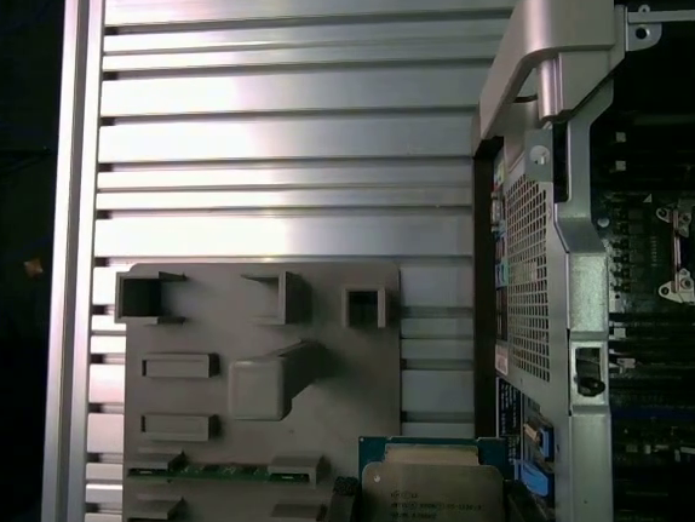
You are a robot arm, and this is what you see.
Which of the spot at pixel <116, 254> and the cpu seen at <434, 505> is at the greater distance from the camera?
the spot at pixel <116, 254>
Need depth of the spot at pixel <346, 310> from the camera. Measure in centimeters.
32.8 cm
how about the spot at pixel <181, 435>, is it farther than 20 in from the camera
no
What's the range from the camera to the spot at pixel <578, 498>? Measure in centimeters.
18.5 cm
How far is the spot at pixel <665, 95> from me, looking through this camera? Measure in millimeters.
290 mm
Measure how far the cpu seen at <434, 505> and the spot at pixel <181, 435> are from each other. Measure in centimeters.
28.3 cm
